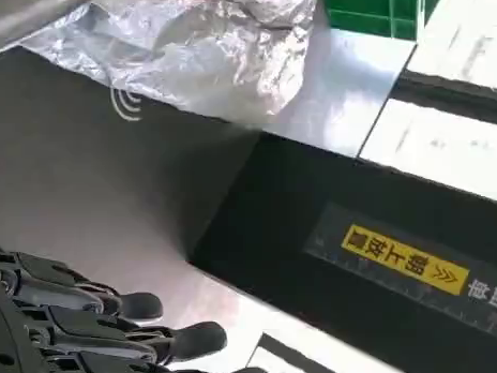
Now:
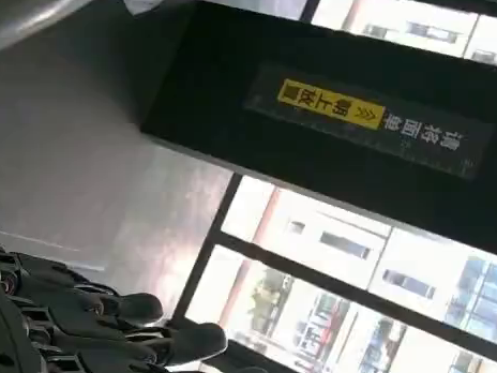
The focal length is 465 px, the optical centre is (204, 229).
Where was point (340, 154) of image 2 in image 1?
[413, 319]
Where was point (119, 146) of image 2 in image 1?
[162, 275]
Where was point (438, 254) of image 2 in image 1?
out of view
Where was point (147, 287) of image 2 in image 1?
out of view
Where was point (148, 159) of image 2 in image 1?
[192, 286]
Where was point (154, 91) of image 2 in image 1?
[206, 220]
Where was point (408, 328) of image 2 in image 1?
out of view
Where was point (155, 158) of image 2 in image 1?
[200, 284]
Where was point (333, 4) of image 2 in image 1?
[391, 117]
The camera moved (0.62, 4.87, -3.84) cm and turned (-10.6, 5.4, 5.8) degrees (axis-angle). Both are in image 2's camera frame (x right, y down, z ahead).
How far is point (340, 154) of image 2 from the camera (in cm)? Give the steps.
Same point in image 1: (413, 319)
Lens distortion: small
Without the rotation = (413, 319) rotated by (10.6, -5.4, -5.8) degrees = (363, 212)
Disparity in y = 212 − 154 = 58 px
Pixels from centre = 212 − 229 = -17 px
Depth = (focal length × move down − pixels from centre × move ahead) ÷ disparity = (465 × 4.87 − (-17) × (-3.84)) ÷ 58 = (2264.55 − 65.28) ÷ 58 = 2199.27 ÷ 58 = 37.9 cm
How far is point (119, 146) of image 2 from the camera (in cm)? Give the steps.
Same point in image 1: (162, 275)
Lens distortion: small
Without the rotation = (162, 275) rotated by (10.6, -5.4, -5.8) degrees = (118, 195)
Disparity in y = 195 − 146 = 49 px
Pixels from centre = 195 − 229 = -34 px
Depth = (focal length × move down − pixels from centre × move ahead) ÷ disparity = (465 × 4.87 − (-34) × (-3.84)) ÷ 49 = (2264.55 − 130.56) ÷ 49 = 2133.99 ÷ 49 = 43.6 cm
